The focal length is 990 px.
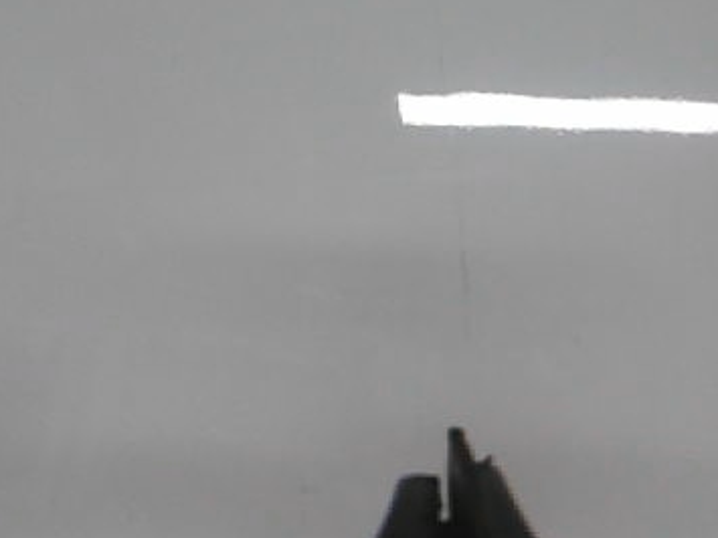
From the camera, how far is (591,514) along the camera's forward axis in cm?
31.1

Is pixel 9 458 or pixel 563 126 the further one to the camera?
pixel 9 458

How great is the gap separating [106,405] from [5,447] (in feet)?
0.12

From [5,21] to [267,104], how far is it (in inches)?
3.33

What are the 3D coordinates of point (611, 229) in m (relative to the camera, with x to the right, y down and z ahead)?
(0.078, -0.012, 0.301)

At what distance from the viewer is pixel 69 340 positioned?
1.070 ft

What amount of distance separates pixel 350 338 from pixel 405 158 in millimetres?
59

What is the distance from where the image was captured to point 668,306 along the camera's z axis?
0.30 metres

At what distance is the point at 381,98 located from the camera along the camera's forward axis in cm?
30.6

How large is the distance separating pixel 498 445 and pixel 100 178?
0.494 ft

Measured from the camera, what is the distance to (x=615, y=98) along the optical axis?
29.7 centimetres

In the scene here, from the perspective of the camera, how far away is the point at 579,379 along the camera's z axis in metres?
0.31

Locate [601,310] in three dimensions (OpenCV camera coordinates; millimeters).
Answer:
(75, 13, 304)

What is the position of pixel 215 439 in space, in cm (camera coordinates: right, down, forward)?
(-4.6, 5.5, 32.4)

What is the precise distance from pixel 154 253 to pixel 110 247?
0.01 meters

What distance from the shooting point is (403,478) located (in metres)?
0.32

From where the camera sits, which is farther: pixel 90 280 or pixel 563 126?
pixel 90 280

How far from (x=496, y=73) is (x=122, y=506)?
0.599 feet

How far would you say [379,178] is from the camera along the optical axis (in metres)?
0.31

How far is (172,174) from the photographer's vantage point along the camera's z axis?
31.7 centimetres

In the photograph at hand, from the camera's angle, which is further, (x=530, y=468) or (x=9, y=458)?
(x=9, y=458)
